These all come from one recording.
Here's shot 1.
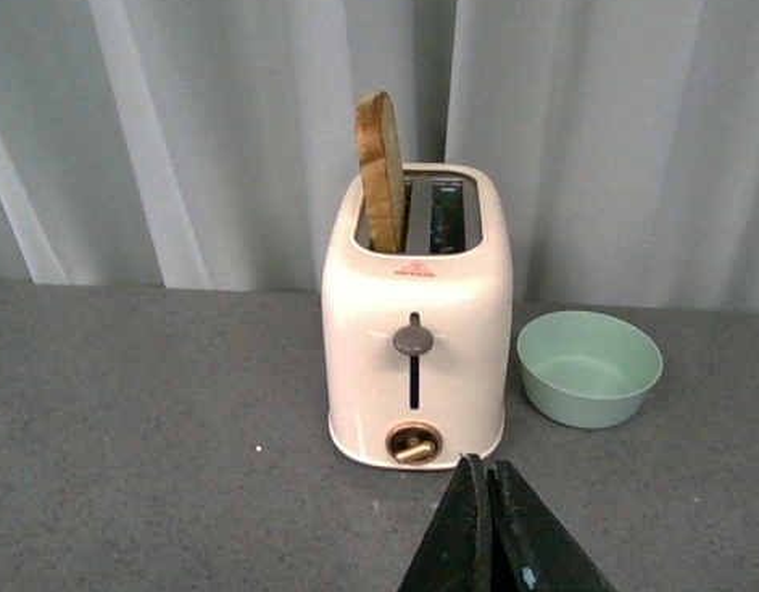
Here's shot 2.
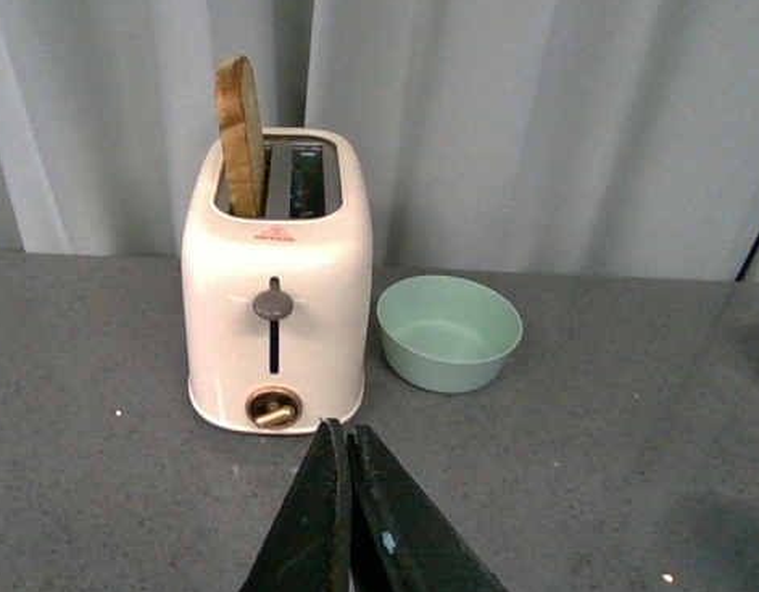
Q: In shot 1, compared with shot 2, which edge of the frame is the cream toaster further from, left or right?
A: left
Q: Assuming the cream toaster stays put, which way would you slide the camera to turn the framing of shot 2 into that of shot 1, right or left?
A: left
